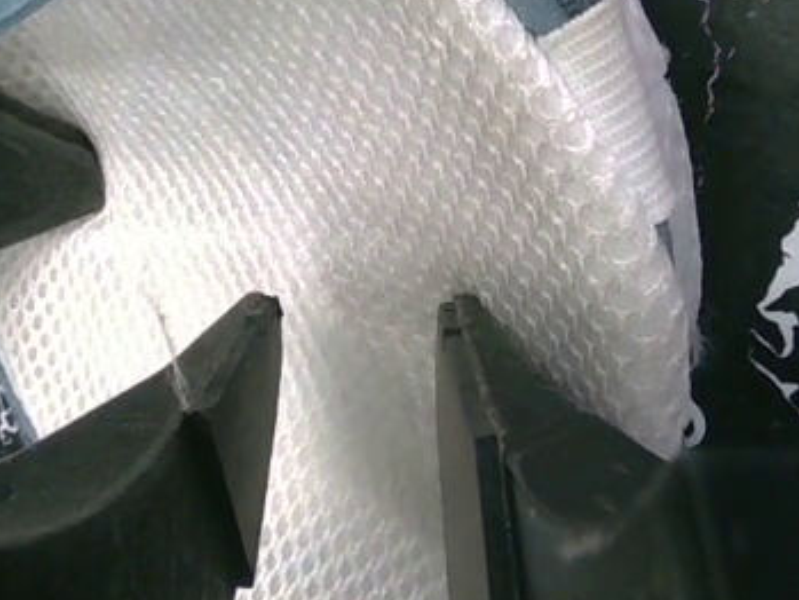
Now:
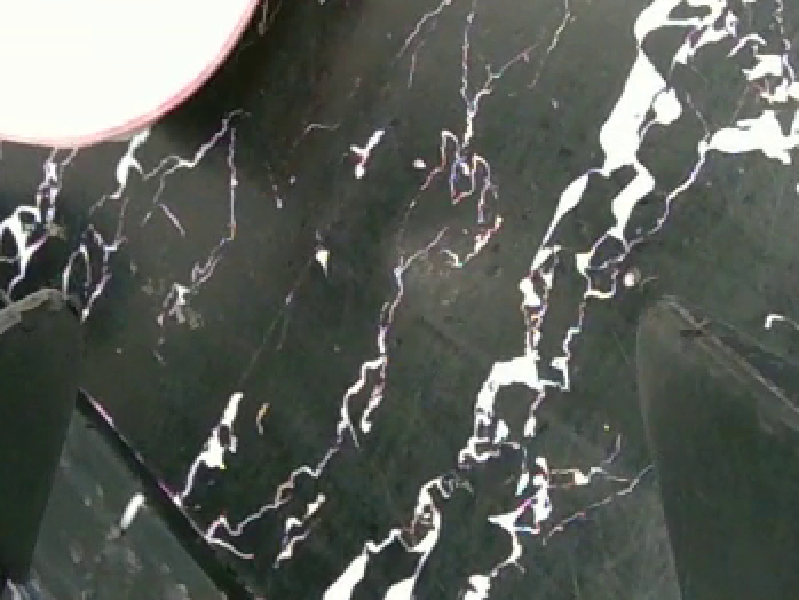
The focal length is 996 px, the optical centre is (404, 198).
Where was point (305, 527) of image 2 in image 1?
out of view
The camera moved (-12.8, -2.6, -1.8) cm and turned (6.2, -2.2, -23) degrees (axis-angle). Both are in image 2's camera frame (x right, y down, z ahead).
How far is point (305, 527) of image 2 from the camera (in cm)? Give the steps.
Match in image 1: out of view, so can't triangulate
Estimated depth ≈ 29.3 cm
